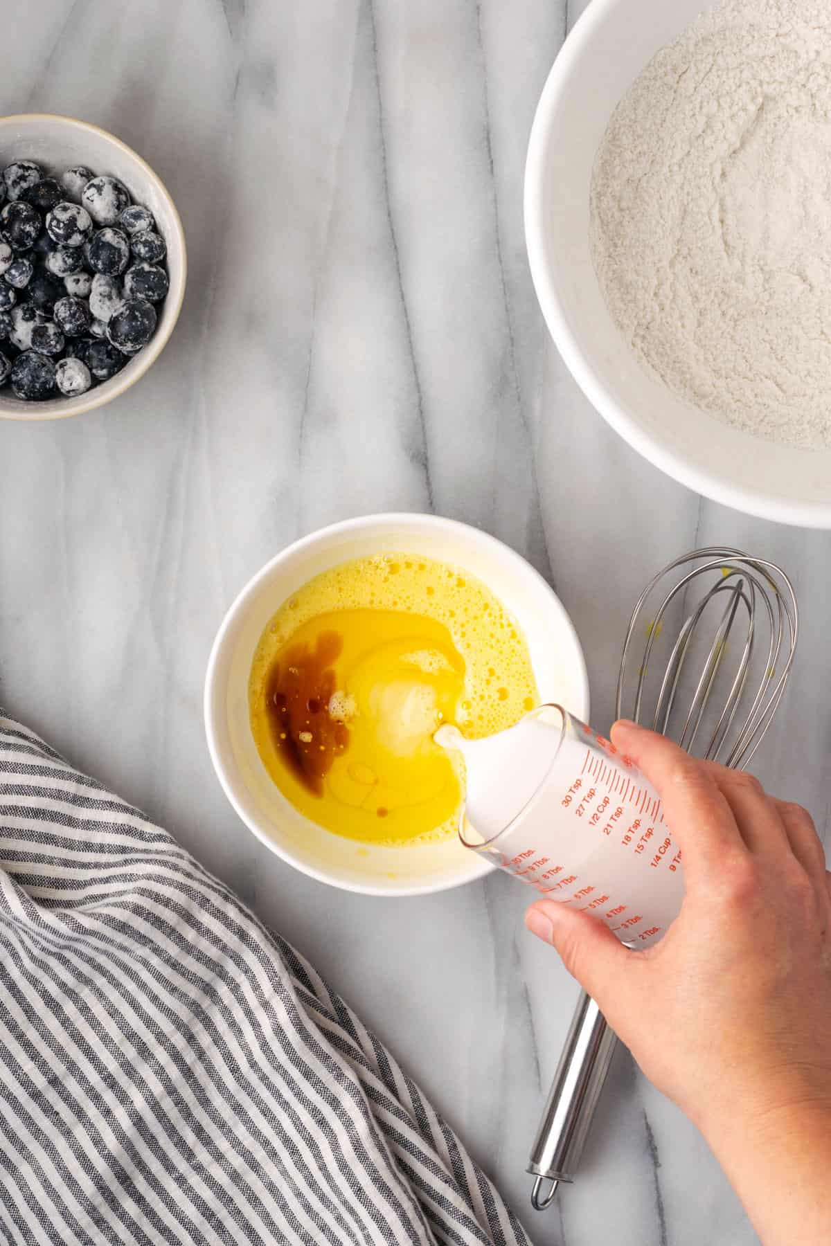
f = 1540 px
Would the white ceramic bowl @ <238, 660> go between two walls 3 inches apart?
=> no
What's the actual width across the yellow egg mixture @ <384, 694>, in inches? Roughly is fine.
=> 4
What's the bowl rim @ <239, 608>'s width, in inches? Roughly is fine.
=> 5
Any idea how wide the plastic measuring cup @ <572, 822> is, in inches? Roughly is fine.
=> 2
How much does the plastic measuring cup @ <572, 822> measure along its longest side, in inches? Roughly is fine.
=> 4
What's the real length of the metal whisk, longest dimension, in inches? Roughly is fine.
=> 10
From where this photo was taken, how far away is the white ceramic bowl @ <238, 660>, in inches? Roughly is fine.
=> 22
